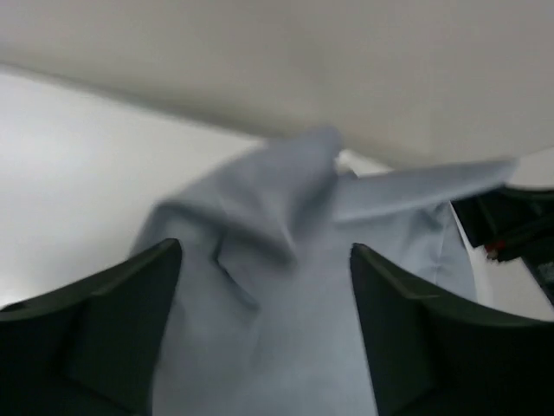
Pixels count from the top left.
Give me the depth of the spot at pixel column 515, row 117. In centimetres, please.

It's 58.7 centimetres away.

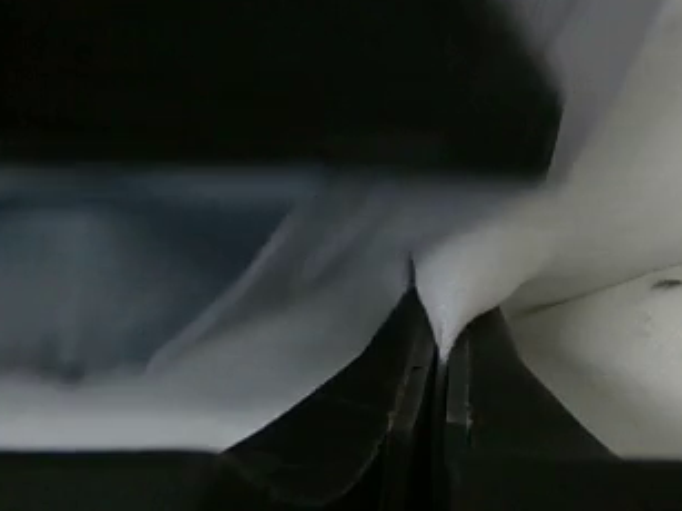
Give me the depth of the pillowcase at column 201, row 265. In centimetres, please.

It's 14.2 centimetres away.

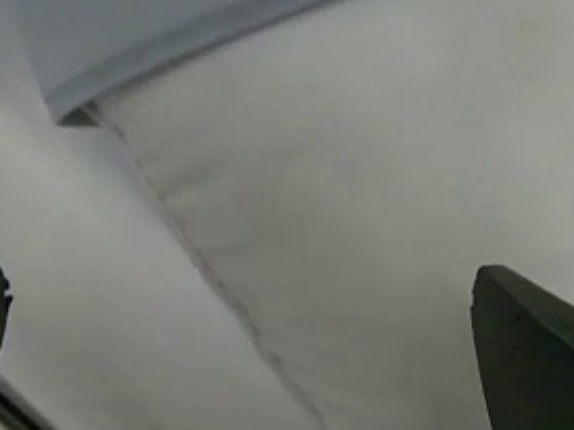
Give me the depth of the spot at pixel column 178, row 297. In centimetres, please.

It's 31.4 centimetres away.

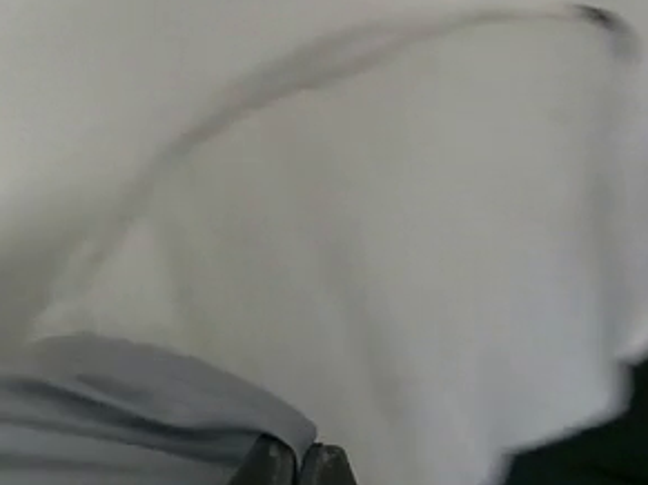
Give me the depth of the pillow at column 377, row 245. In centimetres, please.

It's 37.2 centimetres away.

